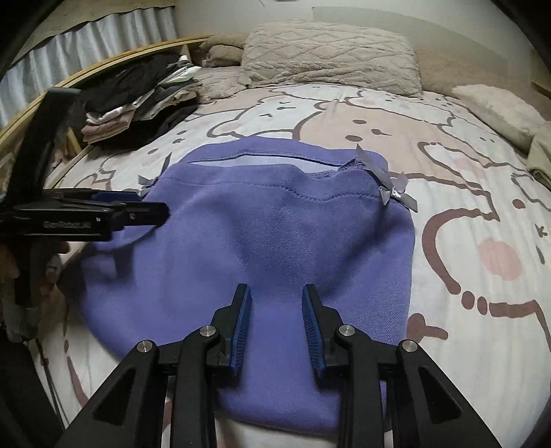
Depth check: which is nearer the camera, the spot at pixel (122, 187) or the spot at pixel (244, 225)? the spot at pixel (244, 225)
What is the depth value of the spot at pixel (260, 59)? [millimeters] 587mm
Given the spot at pixel (335, 288) and the spot at pixel (119, 166), return the one closer to the camera. the spot at pixel (335, 288)
What's the distance from my viewpoint to the spot at pixel (332, 268)? [millimeters] 117mm
From the camera, how far is the spot at pixel (299, 95)? [millimeters] 458mm
Please estimate how far the spot at pixel (335, 288) lies from the spot at pixel (299, 95). [millimeters] 521mm
Judging from the image, how far is the spot at pixel (244, 225) from the spot at pixel (122, 187)? [millimeters] 260mm
